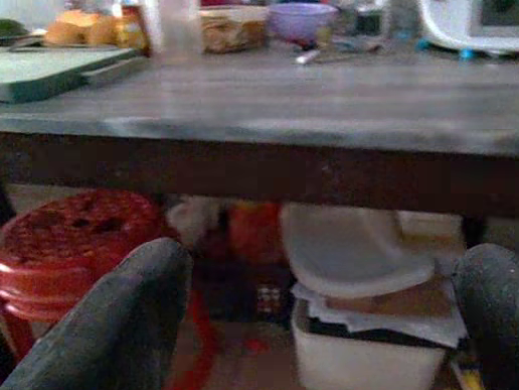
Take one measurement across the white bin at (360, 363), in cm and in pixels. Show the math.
True span ≈ 29.3 cm
Edges: (295, 341), (430, 388)
Apparent span = √((430 - 295)² + (388 - 341)²) = 143 px
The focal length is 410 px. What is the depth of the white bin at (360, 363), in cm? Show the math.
Depth = focal length · true span / apparent span = 410 · 29.3 / 143 = 84.0 cm
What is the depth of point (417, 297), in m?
0.783
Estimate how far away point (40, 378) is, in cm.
5.6
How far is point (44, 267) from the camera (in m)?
0.606
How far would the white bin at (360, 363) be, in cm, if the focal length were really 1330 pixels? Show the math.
Depth = focal length · true span / apparent span = 1330 · 29.3 / 143 = 272.5 cm
